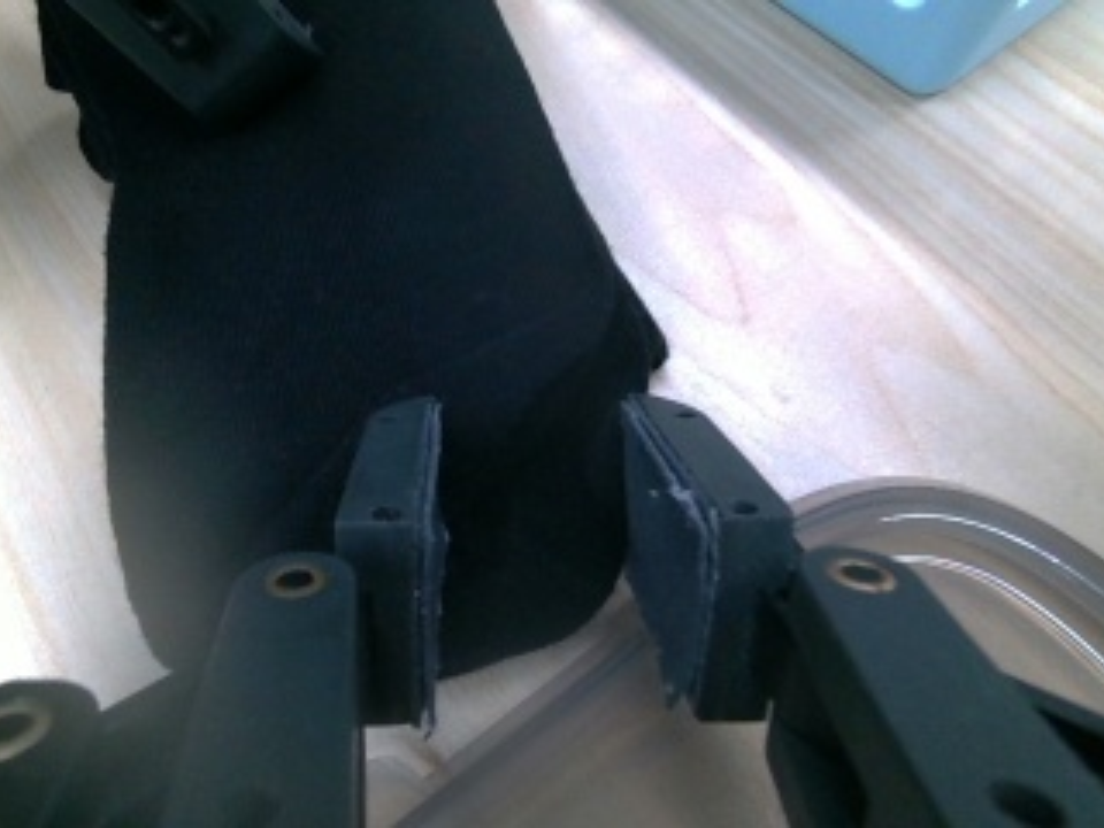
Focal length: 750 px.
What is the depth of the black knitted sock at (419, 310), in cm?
11.7
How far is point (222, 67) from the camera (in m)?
0.113
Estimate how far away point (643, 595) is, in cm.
8.6
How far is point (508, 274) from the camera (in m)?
0.113
